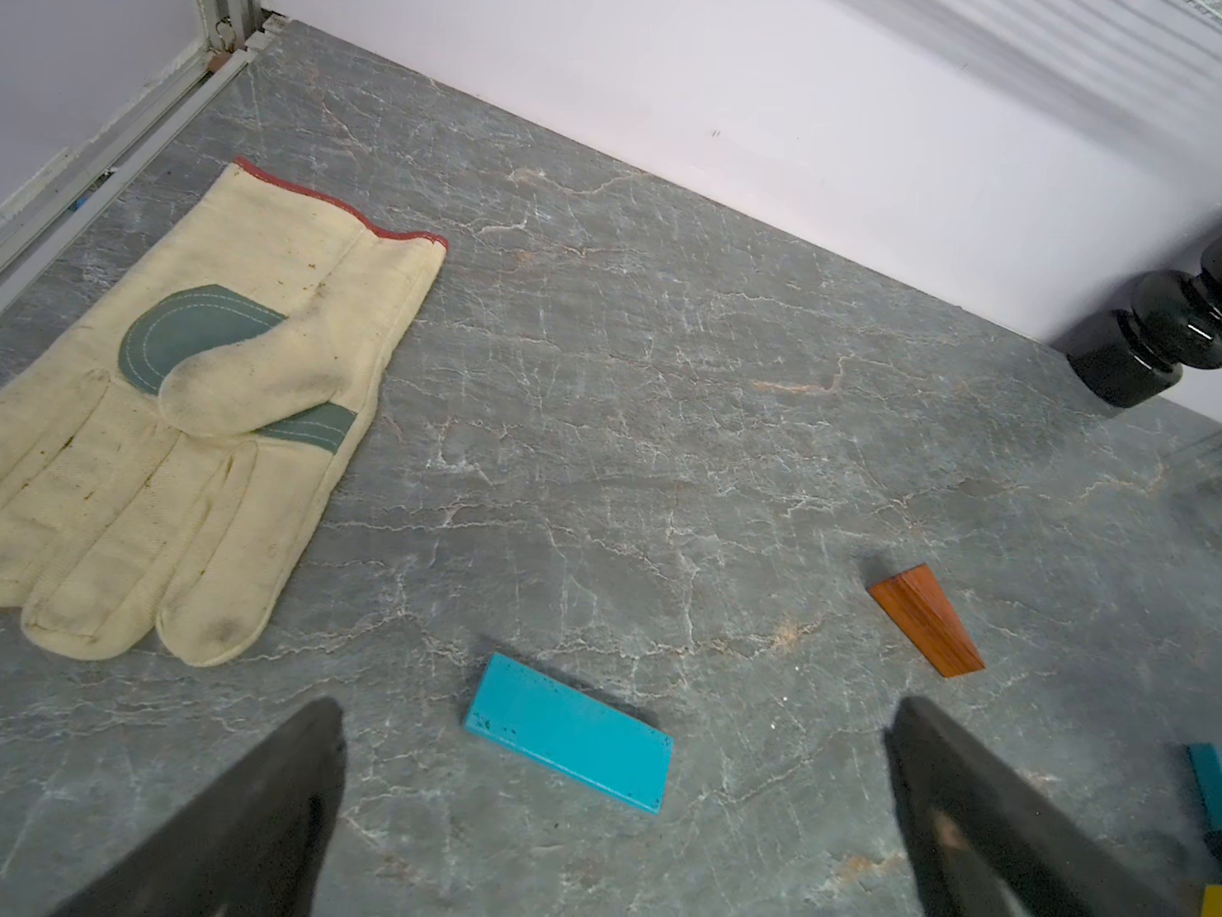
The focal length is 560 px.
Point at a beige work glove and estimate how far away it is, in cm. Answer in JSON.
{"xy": [139, 478], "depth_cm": 23.1}
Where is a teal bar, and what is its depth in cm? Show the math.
Position in the image: (530, 712)
Opposite edges: (478, 690), (667, 775)
Size in the image = sqrt((667 - 478)**2 + (775 - 690)**2) = 207 px
Actual size ~ 9.0 cm
Distance from the camera = focal length * actual size / size in the image = 560 * 9.0 / 207 = 24.3 cm
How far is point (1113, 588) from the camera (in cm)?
43.8
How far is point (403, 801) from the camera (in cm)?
22.0
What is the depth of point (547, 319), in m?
0.373
